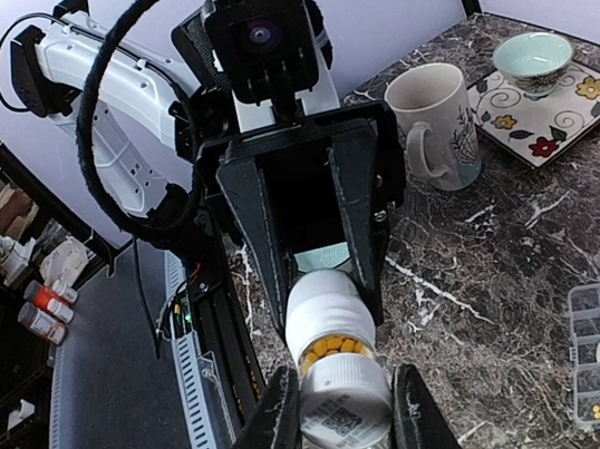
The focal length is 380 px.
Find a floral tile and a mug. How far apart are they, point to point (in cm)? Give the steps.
Floral tile: pixel (536, 127), depth ≈ 46.0 cm
Mug: pixel (442, 137), depth ≈ 39.8 cm
Offset in the image plane ≈ 15.3 cm
Depth offset = 46.0 - 39.8 = 6.2 cm
Straight-line distance = √(offset in the image plane² + depth offset²) = √(15.3² + 6.2²) = 16.5 cm
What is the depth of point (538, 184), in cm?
41.5
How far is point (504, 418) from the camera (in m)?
0.269
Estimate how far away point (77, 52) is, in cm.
28.5
